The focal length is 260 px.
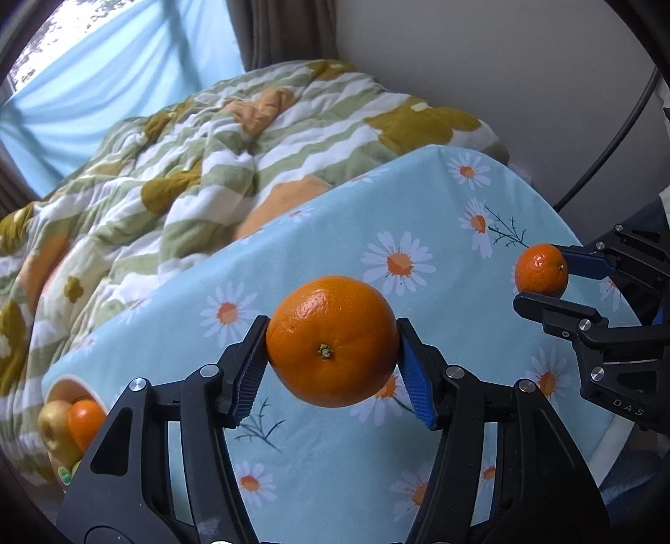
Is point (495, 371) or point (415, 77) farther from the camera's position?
point (415, 77)

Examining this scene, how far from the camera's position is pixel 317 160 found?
49.2 cm

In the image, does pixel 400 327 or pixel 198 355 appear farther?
pixel 198 355

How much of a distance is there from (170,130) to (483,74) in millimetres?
988

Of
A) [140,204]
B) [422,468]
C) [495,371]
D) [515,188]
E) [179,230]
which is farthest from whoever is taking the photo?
[140,204]

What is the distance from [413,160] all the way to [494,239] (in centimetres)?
12.8

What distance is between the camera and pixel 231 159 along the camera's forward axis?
0.49 metres

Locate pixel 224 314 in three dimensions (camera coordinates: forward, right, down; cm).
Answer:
(19.4, -8.9, 4.7)

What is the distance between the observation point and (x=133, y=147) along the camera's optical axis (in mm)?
625

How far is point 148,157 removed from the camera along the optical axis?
24.98 inches

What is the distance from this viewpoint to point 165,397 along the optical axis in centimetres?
6.2

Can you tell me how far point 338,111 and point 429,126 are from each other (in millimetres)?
293

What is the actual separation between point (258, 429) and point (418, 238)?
0.20m

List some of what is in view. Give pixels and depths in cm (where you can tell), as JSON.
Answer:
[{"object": "white bowl", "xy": [67, 383]}, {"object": "yellow fruit", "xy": [55, 427]}, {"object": "daisy-print tablecloth", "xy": [377, 218], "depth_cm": 23.3}, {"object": "orange fruit", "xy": [86, 423]}]

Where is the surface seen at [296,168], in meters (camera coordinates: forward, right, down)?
(0.514, -0.076, -0.184)

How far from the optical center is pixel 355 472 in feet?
0.43

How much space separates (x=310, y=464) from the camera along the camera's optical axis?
5.38 inches

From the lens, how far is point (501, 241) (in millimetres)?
215
